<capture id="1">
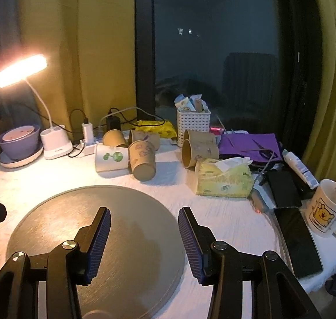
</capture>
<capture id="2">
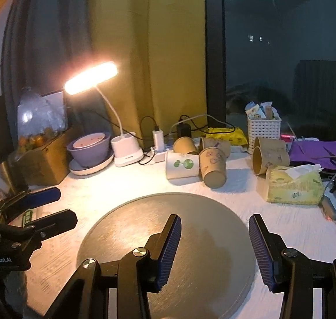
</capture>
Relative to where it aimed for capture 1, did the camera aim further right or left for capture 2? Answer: left
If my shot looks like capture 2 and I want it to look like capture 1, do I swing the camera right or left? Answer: right
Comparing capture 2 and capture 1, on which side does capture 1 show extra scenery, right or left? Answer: right
